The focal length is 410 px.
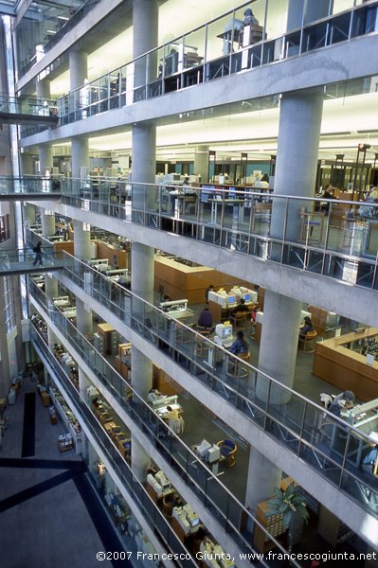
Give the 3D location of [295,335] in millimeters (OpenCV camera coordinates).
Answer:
(1577, 768, 6066)

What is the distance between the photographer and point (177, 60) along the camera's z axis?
24.9 ft

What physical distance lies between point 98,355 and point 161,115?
23.4 feet

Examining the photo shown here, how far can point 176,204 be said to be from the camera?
760 cm

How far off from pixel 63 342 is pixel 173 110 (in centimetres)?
1075

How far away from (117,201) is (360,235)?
6739mm

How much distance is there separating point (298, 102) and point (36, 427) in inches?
704

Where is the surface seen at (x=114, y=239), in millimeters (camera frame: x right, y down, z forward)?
(-3502, -2061, 19094)

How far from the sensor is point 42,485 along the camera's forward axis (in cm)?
1500

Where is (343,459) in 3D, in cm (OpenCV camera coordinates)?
(179, 204, 473)

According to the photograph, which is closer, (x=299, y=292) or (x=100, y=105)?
(x=299, y=292)

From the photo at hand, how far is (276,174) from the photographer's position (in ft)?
18.6

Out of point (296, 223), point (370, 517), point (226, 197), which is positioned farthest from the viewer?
point (226, 197)

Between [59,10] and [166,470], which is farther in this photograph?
[59,10]

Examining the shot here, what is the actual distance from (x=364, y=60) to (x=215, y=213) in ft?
9.61

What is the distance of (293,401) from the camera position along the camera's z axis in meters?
5.55

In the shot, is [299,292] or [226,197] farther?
[226,197]

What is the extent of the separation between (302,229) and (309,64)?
1911mm

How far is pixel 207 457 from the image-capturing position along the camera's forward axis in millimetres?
7793

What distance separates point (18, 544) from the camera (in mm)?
12562

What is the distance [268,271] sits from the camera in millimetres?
5516

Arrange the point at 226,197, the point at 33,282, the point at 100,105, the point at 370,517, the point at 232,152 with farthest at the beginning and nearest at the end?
the point at 33,282 → the point at 232,152 → the point at 100,105 → the point at 226,197 → the point at 370,517

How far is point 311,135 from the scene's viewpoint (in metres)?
5.35
